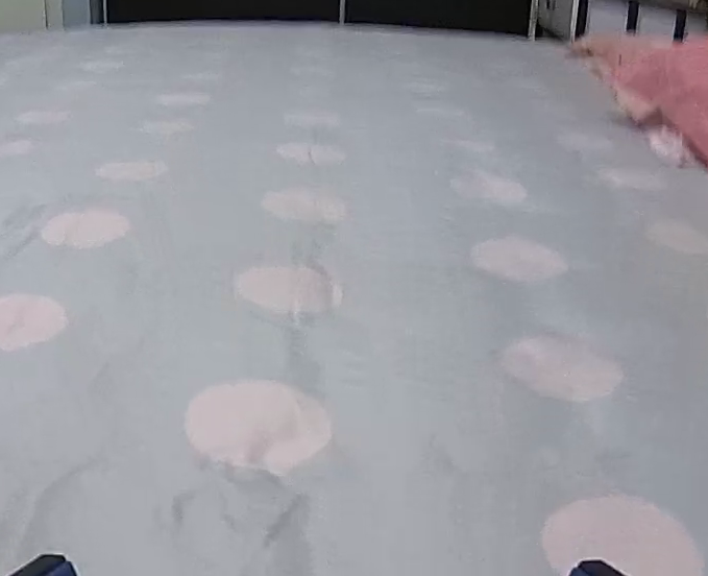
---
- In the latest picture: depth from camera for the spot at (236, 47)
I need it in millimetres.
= 1310
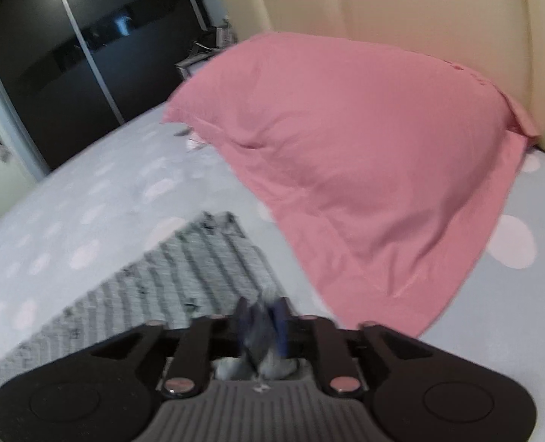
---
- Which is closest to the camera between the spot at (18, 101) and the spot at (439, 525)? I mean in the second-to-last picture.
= spot at (439, 525)
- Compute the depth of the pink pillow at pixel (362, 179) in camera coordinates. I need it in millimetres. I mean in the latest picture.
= 268
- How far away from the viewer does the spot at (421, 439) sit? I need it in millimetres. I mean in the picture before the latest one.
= 374
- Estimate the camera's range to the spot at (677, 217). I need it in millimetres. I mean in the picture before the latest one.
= 694
